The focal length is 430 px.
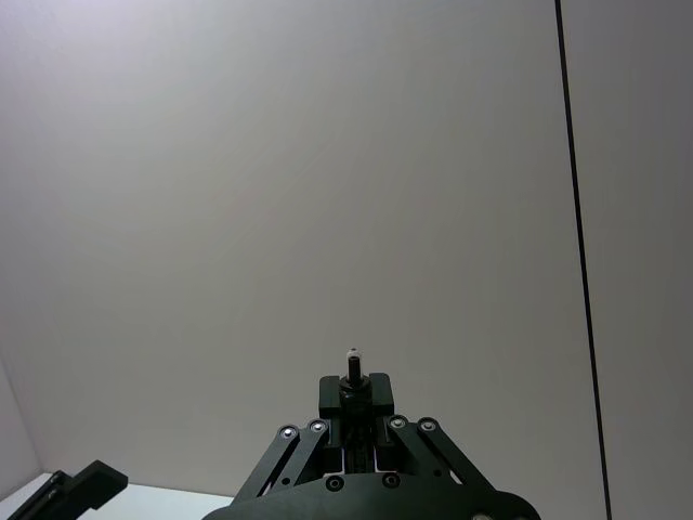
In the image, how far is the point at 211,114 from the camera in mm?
518

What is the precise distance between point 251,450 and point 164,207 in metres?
0.38

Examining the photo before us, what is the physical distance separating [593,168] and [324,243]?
0.936ft

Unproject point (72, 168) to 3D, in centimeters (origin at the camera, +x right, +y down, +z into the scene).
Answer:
(-40.0, -13.5, 62.0)

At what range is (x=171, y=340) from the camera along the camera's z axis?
63.7 cm

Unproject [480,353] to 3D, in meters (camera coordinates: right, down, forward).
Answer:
(0.149, 0.102, 0.467)

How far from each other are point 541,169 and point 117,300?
0.61m

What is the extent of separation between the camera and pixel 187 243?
1.903ft

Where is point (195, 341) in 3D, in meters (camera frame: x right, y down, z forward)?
(-0.217, 0.118, 0.619)

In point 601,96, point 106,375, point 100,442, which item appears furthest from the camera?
point 100,442

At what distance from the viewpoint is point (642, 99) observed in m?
0.36

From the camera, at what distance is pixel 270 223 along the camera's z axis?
527 millimetres

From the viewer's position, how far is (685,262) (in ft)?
1.23

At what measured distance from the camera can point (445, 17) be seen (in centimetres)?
39.9

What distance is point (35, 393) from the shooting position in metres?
0.80

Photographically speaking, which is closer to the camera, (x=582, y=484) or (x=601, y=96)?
(x=601, y=96)

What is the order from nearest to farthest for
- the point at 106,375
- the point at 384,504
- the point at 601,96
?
the point at 384,504 → the point at 601,96 → the point at 106,375

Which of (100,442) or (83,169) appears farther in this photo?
(100,442)

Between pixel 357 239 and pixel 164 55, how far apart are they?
330mm

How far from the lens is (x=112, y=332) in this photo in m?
0.68

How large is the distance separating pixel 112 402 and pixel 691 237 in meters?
0.83

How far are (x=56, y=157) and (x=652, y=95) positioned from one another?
29.02 inches

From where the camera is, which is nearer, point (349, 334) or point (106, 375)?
point (349, 334)
